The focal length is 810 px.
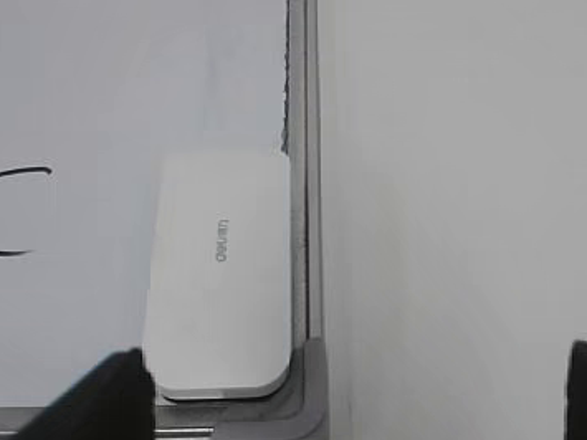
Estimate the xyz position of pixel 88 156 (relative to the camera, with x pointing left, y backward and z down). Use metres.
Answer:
(0.104, -0.428, -0.032)

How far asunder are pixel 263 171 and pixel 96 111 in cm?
10.8

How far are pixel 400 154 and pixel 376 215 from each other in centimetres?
4.5

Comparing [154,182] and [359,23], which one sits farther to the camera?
[359,23]

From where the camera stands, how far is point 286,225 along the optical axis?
1.218 ft

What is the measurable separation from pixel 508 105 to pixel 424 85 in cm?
5.0

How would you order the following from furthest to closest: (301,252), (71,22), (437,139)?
(71,22) > (437,139) > (301,252)

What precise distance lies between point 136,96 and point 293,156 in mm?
97

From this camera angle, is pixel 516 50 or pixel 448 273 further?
pixel 516 50

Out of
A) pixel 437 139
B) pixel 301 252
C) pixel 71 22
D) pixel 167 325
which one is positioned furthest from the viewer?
pixel 71 22

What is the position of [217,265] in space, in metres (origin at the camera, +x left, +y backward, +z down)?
(0.033, -0.356, 0.020)

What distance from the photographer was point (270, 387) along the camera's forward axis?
0.324 meters

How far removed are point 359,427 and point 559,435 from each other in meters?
0.086

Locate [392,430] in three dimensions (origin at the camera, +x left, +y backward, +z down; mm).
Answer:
(-42, -341, 90)

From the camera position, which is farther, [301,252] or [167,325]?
[301,252]

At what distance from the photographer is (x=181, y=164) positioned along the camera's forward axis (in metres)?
0.400

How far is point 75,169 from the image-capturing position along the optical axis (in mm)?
423

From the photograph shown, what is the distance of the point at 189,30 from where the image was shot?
1.597ft

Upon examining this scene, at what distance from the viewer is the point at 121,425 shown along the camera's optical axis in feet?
0.341

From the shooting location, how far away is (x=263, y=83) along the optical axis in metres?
0.459

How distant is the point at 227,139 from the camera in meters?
0.431

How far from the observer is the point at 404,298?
381mm

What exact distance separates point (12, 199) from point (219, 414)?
0.159 m
